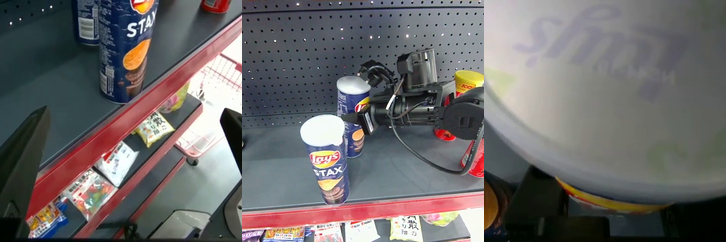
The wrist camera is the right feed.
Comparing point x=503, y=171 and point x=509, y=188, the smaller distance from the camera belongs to point x=509, y=188.
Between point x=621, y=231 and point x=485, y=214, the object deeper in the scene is point x=621, y=231.
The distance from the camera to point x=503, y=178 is 242 mm.
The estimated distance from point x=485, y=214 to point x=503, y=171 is 109 mm.
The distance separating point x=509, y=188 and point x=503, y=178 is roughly 40 mm.
